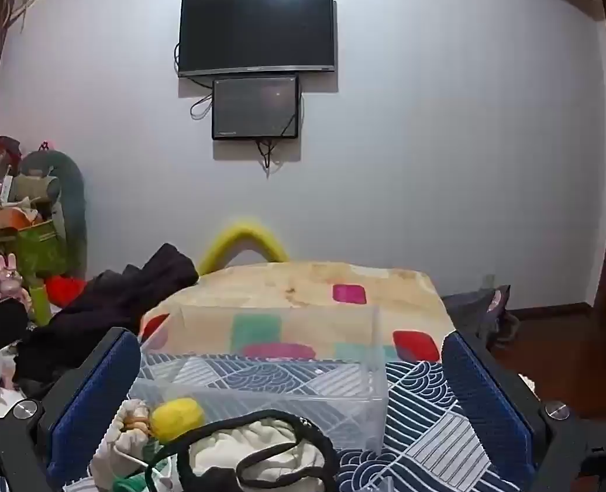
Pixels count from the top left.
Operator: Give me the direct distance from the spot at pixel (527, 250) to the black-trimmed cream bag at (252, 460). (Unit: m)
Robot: Around 1.99 metres.
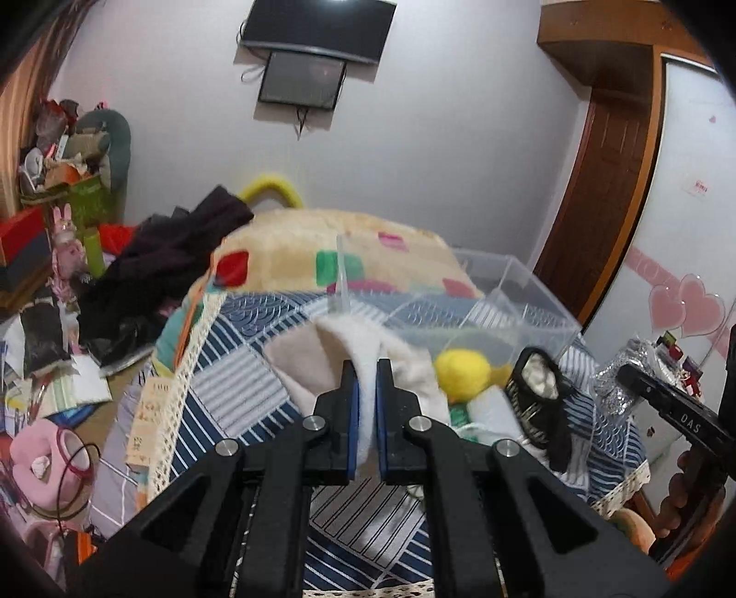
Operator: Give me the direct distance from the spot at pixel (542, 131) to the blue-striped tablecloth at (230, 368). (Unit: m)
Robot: Around 2.33 metres.
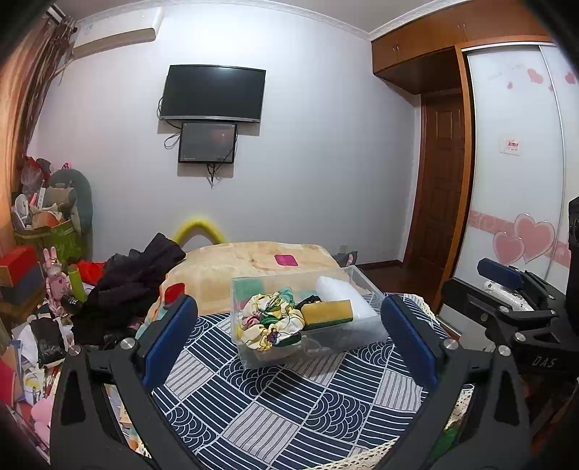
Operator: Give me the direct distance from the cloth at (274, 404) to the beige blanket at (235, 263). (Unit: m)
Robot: Around 0.58 metres.
